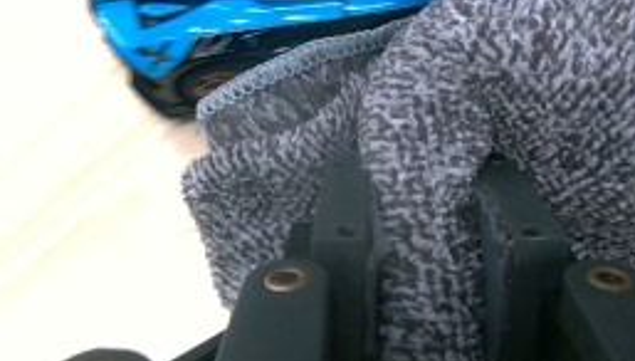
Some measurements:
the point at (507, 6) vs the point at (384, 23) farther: The point at (384, 23).
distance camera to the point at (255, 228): 95 mm.
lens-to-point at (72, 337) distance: 135 mm.
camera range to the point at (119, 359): 63 mm.
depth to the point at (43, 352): 135 mm.
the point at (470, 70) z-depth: 75 mm.
